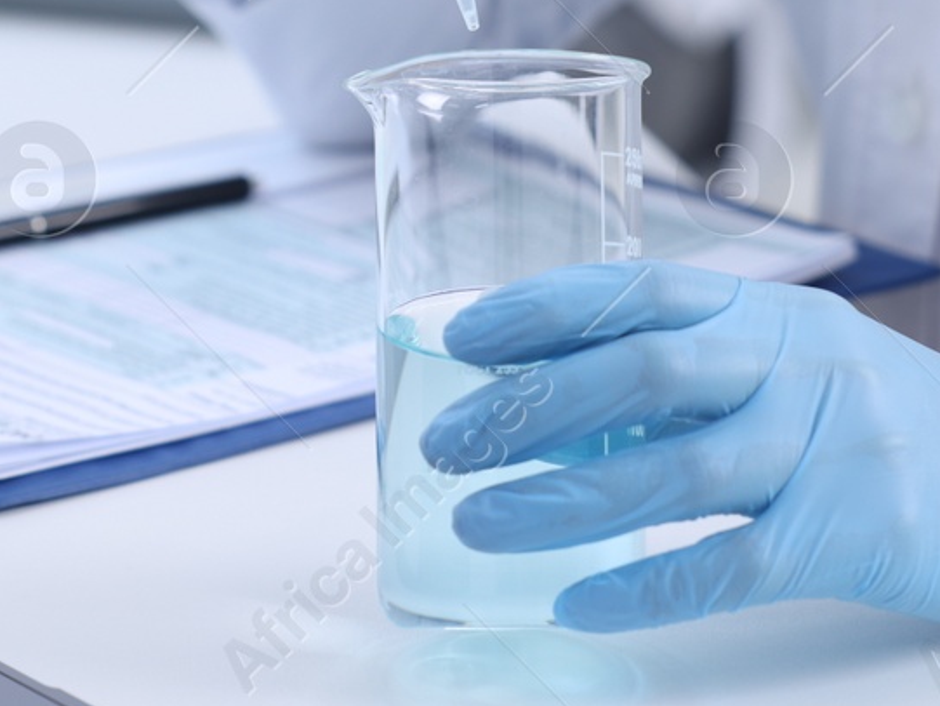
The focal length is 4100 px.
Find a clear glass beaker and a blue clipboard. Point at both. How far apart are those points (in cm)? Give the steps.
Clear glass beaker: at (461, 240), depth ≈ 82.4 cm
Blue clipboard: at (91, 468), depth ≈ 88.4 cm
Difference in the image plane ≈ 9.6 cm
Depth difference = 88.4 - 82.4 = 6.0 cm
Total distance = sqrt(difference in the image plane^2 + depth difference^2) = sqrt(9.6^2 + 6.0^2) = 11.3 cm
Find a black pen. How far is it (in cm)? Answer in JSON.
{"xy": [72, 221], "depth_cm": 104.3}
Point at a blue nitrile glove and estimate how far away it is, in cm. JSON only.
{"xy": [850, 466], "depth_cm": 79.5}
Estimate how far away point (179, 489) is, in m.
0.881
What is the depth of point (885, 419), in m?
0.809
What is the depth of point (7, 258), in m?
1.021
